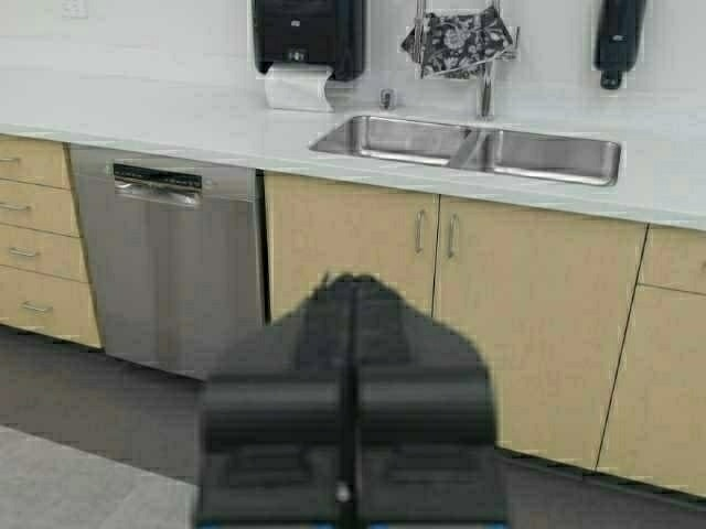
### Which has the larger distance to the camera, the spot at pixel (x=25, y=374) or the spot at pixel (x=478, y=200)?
My answer is the spot at pixel (x=25, y=374).

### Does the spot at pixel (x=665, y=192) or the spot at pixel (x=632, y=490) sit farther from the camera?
The spot at pixel (x=632, y=490) is the more distant one.

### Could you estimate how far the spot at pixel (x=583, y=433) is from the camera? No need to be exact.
1.6 m.

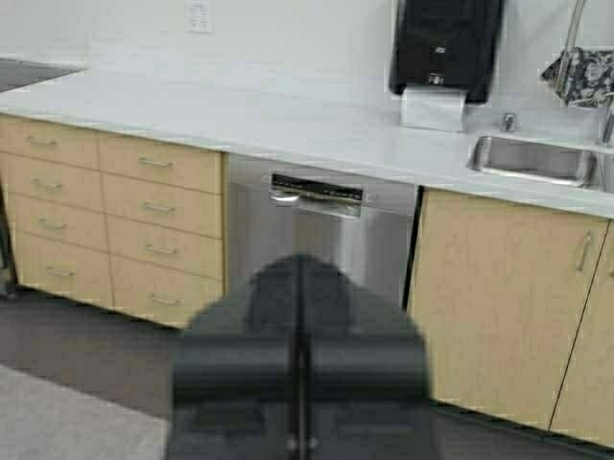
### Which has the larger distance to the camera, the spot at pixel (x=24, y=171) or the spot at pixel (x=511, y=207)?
My answer is the spot at pixel (x=24, y=171).

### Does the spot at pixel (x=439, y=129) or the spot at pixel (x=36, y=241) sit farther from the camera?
The spot at pixel (x=36, y=241) is the more distant one.

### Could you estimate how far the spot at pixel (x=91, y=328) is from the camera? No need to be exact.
2.2 m.

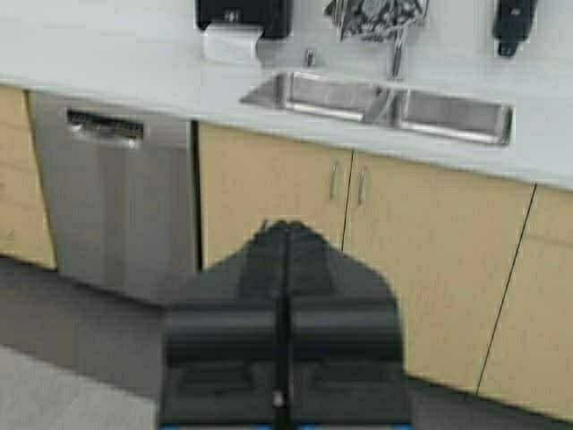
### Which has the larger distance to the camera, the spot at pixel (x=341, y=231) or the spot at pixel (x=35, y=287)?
My answer is the spot at pixel (x=35, y=287).

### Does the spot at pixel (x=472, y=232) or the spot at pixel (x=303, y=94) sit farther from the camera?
The spot at pixel (x=303, y=94) is the more distant one.

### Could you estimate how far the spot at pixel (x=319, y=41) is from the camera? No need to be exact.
1.8 m.

